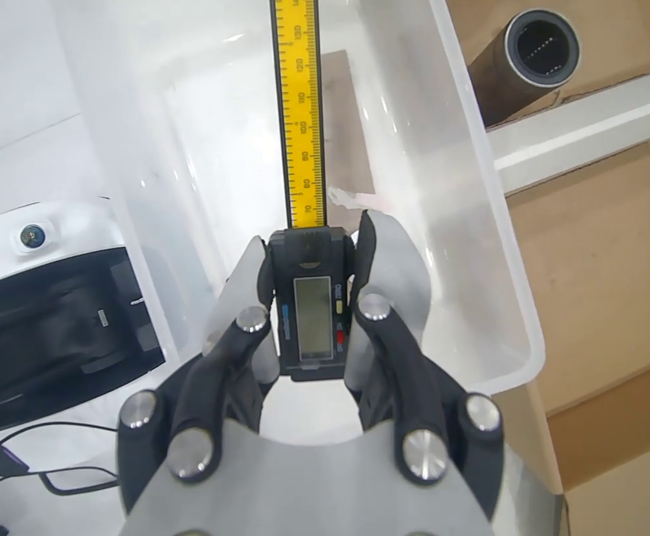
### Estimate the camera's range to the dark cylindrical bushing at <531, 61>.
19.2 cm

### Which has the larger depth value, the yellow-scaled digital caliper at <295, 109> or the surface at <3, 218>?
the surface at <3, 218>

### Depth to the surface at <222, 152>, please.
23.9 cm

